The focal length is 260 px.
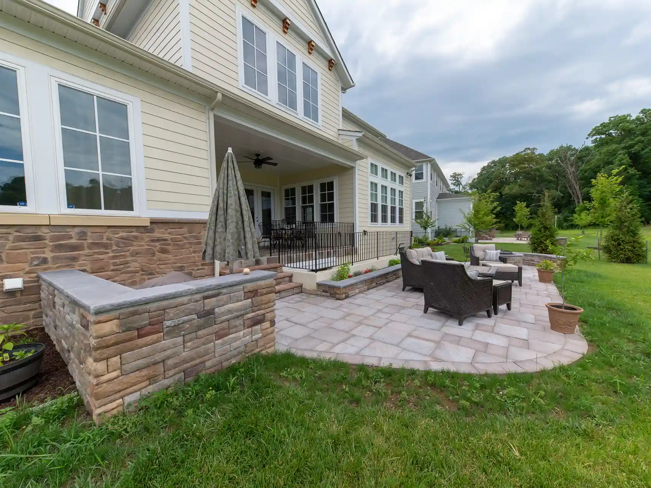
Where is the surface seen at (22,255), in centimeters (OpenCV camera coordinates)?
(-379, 15, 339)

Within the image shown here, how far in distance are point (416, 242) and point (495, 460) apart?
12.0 metres

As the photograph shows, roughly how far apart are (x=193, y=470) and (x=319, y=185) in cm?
935

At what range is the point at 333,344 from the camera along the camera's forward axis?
136 inches

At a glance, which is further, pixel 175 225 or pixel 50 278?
pixel 175 225

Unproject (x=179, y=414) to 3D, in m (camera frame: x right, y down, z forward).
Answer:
(-1.14, 1.34, 2.08)

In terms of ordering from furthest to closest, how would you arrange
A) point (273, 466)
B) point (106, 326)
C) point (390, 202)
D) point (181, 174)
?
point (390, 202) > point (181, 174) > point (106, 326) > point (273, 466)

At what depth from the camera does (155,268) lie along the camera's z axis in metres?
4.61

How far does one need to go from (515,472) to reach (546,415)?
0.79 meters

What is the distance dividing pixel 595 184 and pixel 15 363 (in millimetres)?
17407

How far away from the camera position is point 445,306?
4260 millimetres

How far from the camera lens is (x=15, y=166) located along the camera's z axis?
133 inches

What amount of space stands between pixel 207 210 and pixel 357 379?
4423mm

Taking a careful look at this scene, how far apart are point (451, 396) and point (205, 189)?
5277 millimetres

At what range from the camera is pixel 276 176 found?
1106 cm

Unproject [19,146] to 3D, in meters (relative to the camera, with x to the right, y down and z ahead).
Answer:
(-3.81, -1.22, 3.39)

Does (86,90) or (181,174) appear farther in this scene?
(181,174)

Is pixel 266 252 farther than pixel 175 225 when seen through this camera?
Yes

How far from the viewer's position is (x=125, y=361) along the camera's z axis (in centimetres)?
201

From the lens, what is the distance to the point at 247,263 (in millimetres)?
5954

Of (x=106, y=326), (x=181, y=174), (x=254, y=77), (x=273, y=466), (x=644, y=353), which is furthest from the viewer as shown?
(x=254, y=77)

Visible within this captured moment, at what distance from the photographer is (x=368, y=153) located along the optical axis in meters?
9.96

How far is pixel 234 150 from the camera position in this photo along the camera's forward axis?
784 cm
